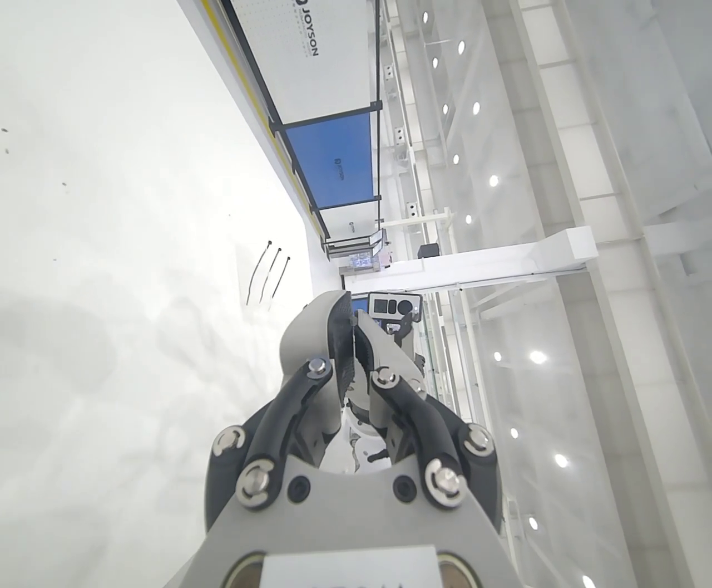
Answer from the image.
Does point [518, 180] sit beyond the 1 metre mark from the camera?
Yes.
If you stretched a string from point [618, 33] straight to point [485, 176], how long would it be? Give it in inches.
About 65.9 inches.
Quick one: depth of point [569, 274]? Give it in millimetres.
About 3024 millimetres.
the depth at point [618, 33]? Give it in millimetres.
About 2514 millimetres.
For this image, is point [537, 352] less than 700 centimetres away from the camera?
Yes.
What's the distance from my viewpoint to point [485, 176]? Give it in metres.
About 3.876 metres.
